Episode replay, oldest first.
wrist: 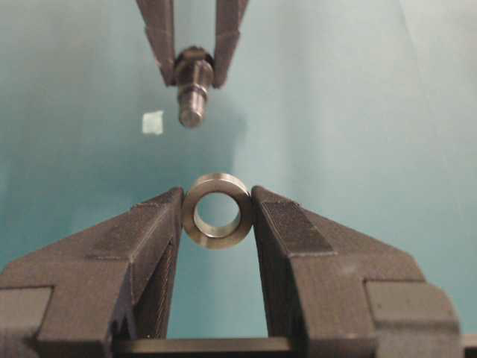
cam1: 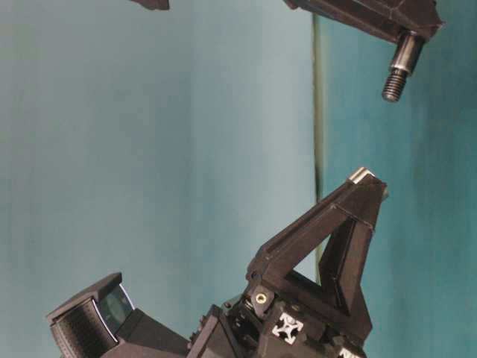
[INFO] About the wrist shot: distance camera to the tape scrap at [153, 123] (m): 0.28
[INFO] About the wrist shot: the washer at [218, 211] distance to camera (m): 0.26
